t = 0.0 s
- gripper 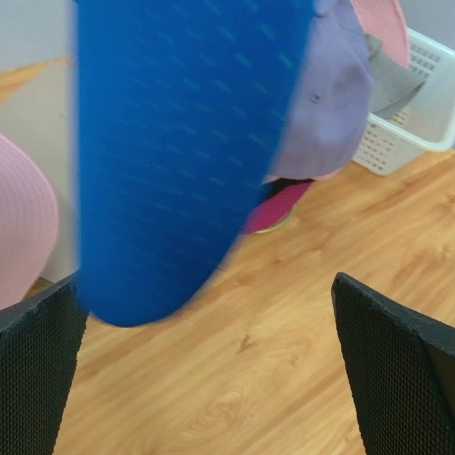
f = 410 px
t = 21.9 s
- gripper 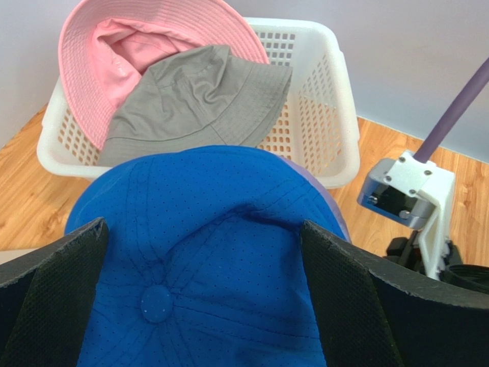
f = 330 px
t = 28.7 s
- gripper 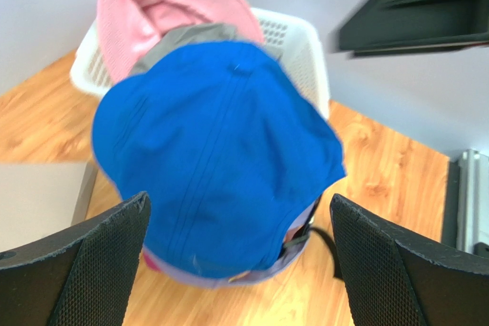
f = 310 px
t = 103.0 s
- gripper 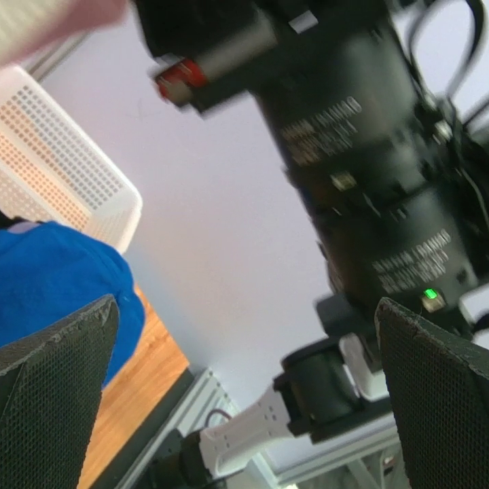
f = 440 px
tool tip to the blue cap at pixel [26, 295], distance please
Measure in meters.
around 0.294 metres
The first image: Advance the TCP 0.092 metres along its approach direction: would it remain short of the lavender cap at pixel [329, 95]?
yes
